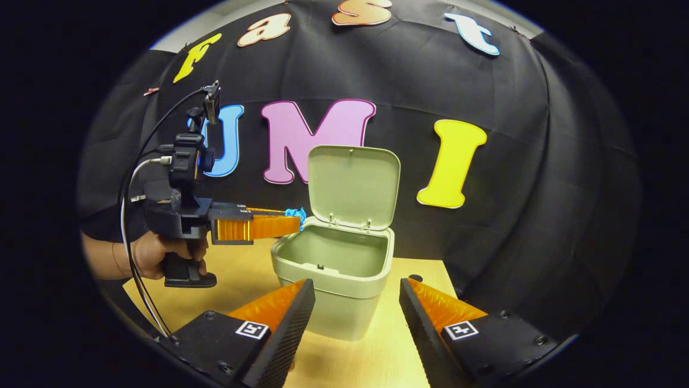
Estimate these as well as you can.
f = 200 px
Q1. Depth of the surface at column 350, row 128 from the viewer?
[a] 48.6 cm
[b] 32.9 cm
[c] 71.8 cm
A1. [a]

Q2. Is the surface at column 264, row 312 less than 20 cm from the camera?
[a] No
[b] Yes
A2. [b]

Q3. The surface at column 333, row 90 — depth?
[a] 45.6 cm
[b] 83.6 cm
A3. [a]

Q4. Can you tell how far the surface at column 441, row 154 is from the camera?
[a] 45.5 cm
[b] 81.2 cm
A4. [a]

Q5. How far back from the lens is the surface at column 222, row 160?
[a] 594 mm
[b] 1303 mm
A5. [a]

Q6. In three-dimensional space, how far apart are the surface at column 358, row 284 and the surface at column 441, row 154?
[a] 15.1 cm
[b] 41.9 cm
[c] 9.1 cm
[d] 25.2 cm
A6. [b]

